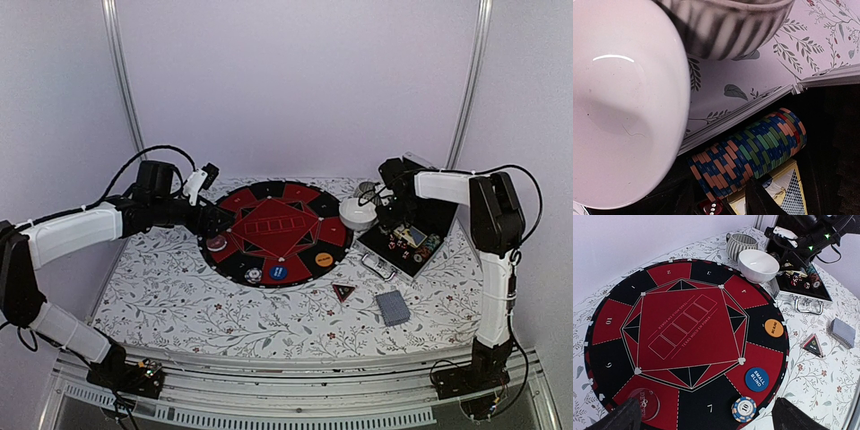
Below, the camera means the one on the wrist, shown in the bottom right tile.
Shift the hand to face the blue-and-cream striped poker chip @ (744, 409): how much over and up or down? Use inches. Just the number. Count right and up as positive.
+2.5, -5.6
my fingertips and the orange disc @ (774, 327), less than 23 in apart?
yes
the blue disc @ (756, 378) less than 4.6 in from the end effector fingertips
no
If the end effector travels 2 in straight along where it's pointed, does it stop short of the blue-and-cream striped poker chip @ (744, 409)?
yes
